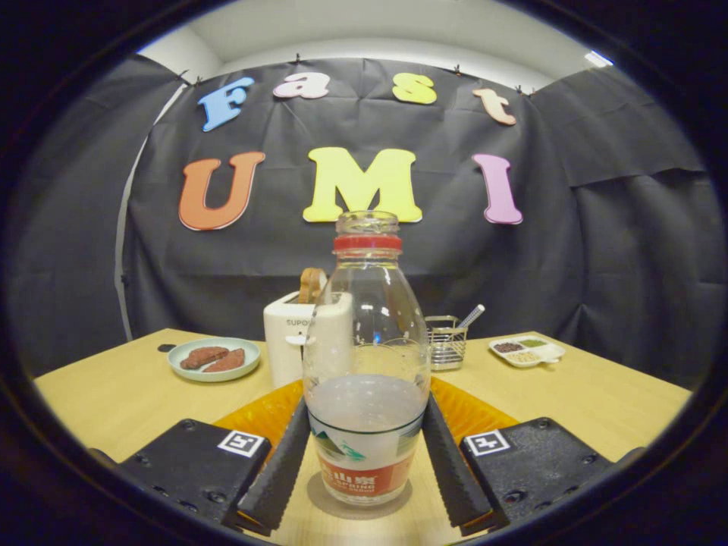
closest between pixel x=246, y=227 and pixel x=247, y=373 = pixel x=247, y=373
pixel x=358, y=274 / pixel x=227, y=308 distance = 67 cm
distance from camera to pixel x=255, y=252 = 65 cm
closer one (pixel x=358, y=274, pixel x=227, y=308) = pixel x=358, y=274
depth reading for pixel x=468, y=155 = 71 cm
